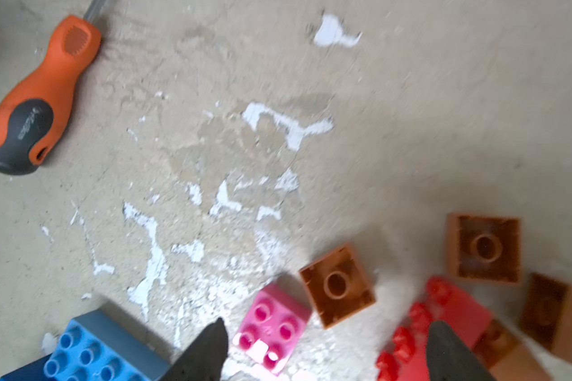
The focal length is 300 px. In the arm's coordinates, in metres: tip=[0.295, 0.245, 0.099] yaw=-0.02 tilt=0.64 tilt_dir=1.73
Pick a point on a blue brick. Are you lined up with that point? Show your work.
Blue brick: pixel (105, 367)
Spot straight below the gripper: (342, 291)
Gap right in the image ≈ -0.137 m
Gap up in the image ≈ -0.044 m
Image right, in the arm's axes = (cos(yaw), sin(yaw)) = (cos(-0.02), sin(-0.02)) = (1.000, -0.020)
Image up, in the arm's axes = (-sin(yaw), cos(yaw)) = (0.020, 1.000)
Move = gap right × image right + gap up × image up = -0.137 × (1.000, -0.020) + (-0.044) × (0.020, 1.000) = (-0.138, -0.041) m
New position = tip + move = (0.295, 0.245) + (-0.138, -0.041) = (0.157, 0.204) m
Length of the move = √((-0.138)² + (-0.041)²) = 0.144 m
Lined up (within 0.02 m)? 0.144 ≥ 0.02, so no
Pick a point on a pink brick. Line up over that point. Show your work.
Pink brick: pixel (267, 338)
Spot straight below the gripper: (342, 291)
Gap right in the image ≈ -0.042 m
Gap up in the image ≈ -0.025 m
Image right, in the arm's axes = (cos(yaw), sin(yaw)) = (cos(-0.02), sin(-0.02)) = (1.000, -0.020)
Image up, in the arm's axes = (-sin(yaw), cos(yaw)) = (0.020, 1.000)
Move = gap right × image right + gap up × image up = -0.042 × (1.000, -0.020) + (-0.025) × (0.020, 1.000) = (-0.043, -0.024) m
New position = tip + move = (0.295, 0.245) + (-0.043, -0.024) = (0.252, 0.221) m
Length of the move = √((-0.043)² + (-0.024)²) = 0.049 m
Lined up to begin with (within 0.02 m)? 0.049 ≥ 0.02, so no
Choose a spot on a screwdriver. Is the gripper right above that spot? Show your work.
Screwdriver: pixel (33, 113)
Spot straight below the gripper: (342, 291)
Gap right in the image ≈ -0.201 m
Gap up in the image ≈ 0.098 m
Image right, in the arm's axes = (cos(yaw), sin(yaw)) = (cos(-0.02), sin(-0.02)) = (1.000, -0.020)
Image up, in the arm's axes = (-sin(yaw), cos(yaw)) = (0.020, 1.000)
Move = gap right × image right + gap up × image up = -0.201 × (1.000, -0.020) + 0.098 × (0.020, 1.000) = (-0.199, 0.102) m
New position = tip + move = (0.295, 0.245) + (-0.199, 0.102) = (0.096, 0.347) m
Length of the move = √((-0.199)² + 0.102²) = 0.224 m
Lined up (within 0.02 m)? 0.224 ≥ 0.02, so no
